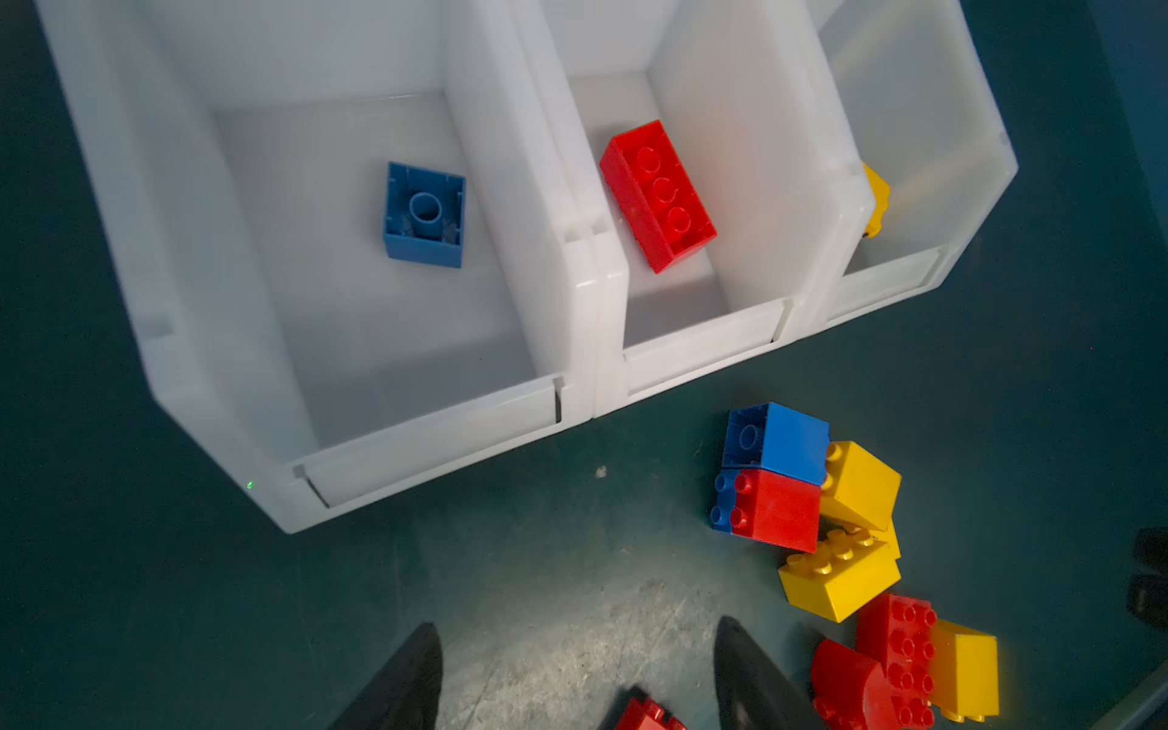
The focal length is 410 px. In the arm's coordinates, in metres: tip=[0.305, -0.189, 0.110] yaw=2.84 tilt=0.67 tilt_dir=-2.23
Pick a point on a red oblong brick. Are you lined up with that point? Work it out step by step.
Red oblong brick: at (657, 196)
Where the gripper would land if it went straight down: (512, 538)
Error right in the image: about 0.066 m
Error up in the image: about 0.157 m
Image right, in the arm's axes = (cos(yaw), sin(yaw)) = (cos(2.84), sin(2.84)) = (-0.955, 0.297)
Image up, in the arm's axes = (-sin(yaw), cos(yaw)) = (-0.297, -0.955)
Move = error right * image right + error up * image up = 0.066 * (-0.955, 0.297) + 0.157 * (-0.297, -0.955) = (-0.110, -0.130) m
Goal = tip + move = (0.305, -0.189) + (-0.110, -0.130) = (0.195, -0.319) m
Length of the move = sqrt((-0.110)^2 + (-0.130)^2) = 0.170 m
Lined up (within 0.02 m)? 0.170 >= 0.02, so no
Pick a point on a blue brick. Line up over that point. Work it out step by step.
Blue brick: at (424, 215)
Where the gripper would land if it went straight down: (512, 538)
Error right in the image: about -0.045 m
Error up in the image: about 0.137 m
Image right, in the arm's axes = (cos(yaw), sin(yaw)) = (cos(2.84), sin(2.84)) = (-0.955, 0.297)
Image up, in the arm's axes = (-sin(yaw), cos(yaw)) = (-0.297, -0.955)
Move = error right * image right + error up * image up = -0.045 * (-0.955, 0.297) + 0.137 * (-0.297, -0.955) = (0.002, -0.144) m
Goal = tip + move = (0.305, -0.189) + (0.002, -0.144) = (0.307, -0.333) m
Length of the move = sqrt(0.002^2 + (-0.144)^2) = 0.144 m
Lined up before moving (within 0.02 m)? 0.144 >= 0.02, so no
